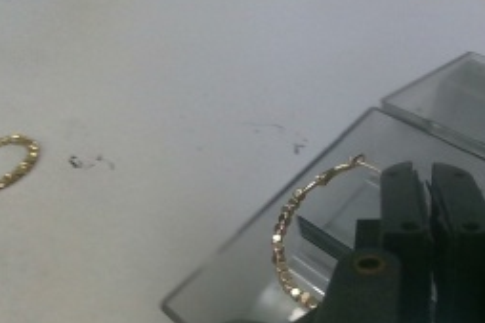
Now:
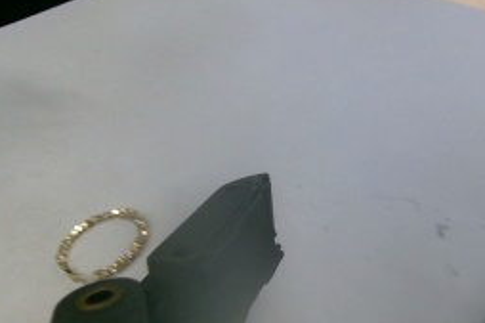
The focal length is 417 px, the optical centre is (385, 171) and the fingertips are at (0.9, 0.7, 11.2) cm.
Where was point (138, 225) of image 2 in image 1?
[30, 149]
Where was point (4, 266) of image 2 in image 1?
out of view
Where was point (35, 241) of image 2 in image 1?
out of view
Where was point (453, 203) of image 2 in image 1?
[313, 127]
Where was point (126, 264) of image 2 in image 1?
[14, 179]
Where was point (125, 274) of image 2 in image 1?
[11, 187]
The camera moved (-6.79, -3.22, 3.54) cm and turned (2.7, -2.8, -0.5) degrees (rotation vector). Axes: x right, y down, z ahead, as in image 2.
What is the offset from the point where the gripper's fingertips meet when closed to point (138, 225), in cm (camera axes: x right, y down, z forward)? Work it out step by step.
Same point in image 1: (30, 149)
Lens distortion: small
Corrected for the turn = (30, 149) rotated by (-2.7, 2.8, 0.5) degrees = (64, 166)
Shift in x = 64 − 138 = -74 px
Pixels from centre = 64 − 385 = -321 px
Depth = (focal length × move right − pixels from centre × move ahead) / shift = (417 × (-6.79) − (-321) × 3.54) / (-74) = (-2831.43 − (-1136.34)) / (-74) = -1695.09 / (-74) = 22.9 cm
Right of the camera = (x − centre x) × depth / focal length = (138 − 385) × 22.9 / 417 = -13.6 cm
Down from the camera = (y − centre y) × depth / focal length = (225 − 171) × 22.9 / 417 = 3.0 cm
Offset = (right, down, depth) − fingertips = (-13.6, 3.0, 22.9) − (0.9, 0.7, 11.2) = (-14.5, 2.3, 11.7) cm
If I closed now, would that point be between the fingertips? no
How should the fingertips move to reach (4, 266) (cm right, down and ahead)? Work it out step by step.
Same point in image 1: out of view, so can't triangulate
Estimated depth ≈ 21.0 cm
Right of the camera ≈ -19.4 cm
Down from the camera ≈ 4.8 cm
Offset = (right, down, depth) − fingertips = (-19.4, 4.8, 21.0) − (0.9, 0.7, 11.2) = (-20.3, 4.1, 9.8) cm
If I closed now, would that point be between the fingertips? no
